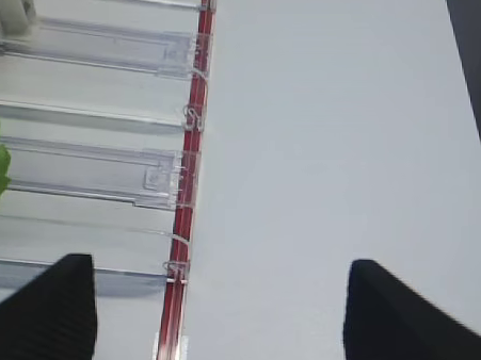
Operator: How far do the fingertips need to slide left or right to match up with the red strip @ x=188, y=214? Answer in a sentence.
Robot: The lateral move that lines the hand up with the red strip @ x=188, y=214 is 2.2cm to the left.
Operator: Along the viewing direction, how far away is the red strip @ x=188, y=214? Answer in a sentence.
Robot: The distance between the lens and the red strip @ x=188, y=214 is 31.3cm.
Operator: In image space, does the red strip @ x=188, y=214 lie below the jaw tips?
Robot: No.
